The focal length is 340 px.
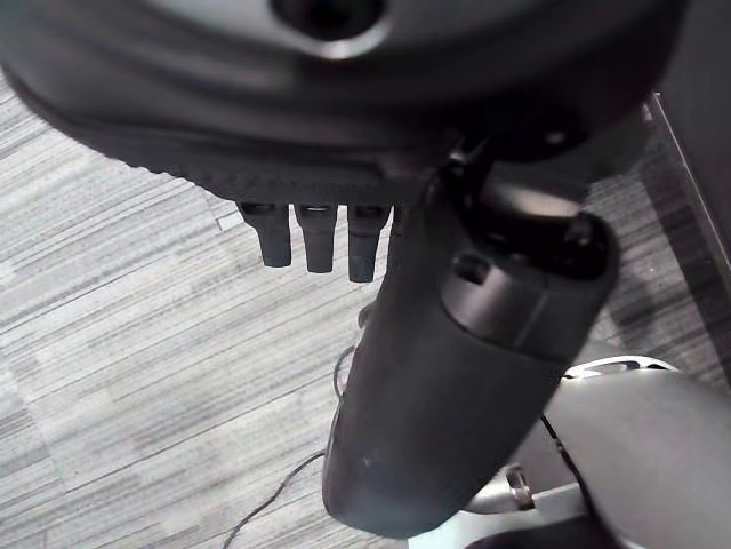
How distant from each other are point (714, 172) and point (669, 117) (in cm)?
6.8

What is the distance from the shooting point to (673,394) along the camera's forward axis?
134 millimetres

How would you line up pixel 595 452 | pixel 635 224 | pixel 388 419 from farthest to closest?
pixel 635 224, pixel 595 452, pixel 388 419

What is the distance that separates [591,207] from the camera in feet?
1.94

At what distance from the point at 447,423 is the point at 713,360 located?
78.2 centimetres

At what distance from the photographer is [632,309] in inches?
23.40

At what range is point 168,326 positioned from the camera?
2.081ft

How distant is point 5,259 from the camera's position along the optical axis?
0.64 meters

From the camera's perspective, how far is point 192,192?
0.62 meters

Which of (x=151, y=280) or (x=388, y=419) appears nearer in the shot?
(x=388, y=419)

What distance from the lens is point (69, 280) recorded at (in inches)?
25.02

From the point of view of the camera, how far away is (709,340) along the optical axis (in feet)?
1.94

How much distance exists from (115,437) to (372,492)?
75.0 cm

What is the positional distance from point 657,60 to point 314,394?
0.64m

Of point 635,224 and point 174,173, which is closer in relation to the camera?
point 174,173

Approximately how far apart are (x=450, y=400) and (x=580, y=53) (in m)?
0.07

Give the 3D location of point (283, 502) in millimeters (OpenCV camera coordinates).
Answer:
(-155, 403, 638)

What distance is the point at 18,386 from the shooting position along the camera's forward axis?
0.65m

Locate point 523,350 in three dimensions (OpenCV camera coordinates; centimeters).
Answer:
(2.8, 1.1, 6.1)

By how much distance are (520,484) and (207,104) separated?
13.7 cm

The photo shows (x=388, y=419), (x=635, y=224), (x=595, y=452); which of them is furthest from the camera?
(x=635, y=224)

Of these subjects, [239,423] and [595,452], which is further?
[239,423]

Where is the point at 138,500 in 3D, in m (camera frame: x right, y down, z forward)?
(-0.435, 0.408, 0.649)
